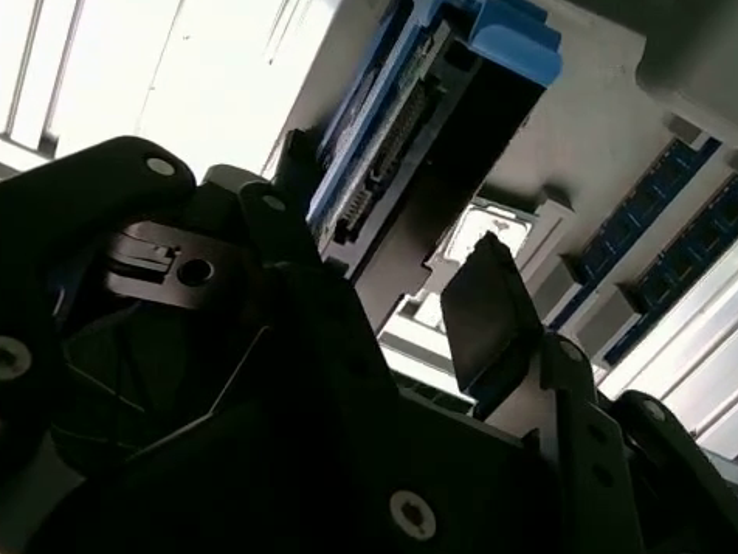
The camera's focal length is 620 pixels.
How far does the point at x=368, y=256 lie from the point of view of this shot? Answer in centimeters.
13.8 cm or so.
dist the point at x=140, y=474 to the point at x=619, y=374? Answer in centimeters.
My estimate is 34.0 cm.
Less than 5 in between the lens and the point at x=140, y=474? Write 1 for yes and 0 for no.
1
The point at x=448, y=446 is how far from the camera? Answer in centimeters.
It's about 8.7 cm away.
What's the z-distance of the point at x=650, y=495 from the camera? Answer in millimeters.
Depth: 107 mm.
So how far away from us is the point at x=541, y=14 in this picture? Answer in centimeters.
Roughly 11.4 cm from the viewpoint.
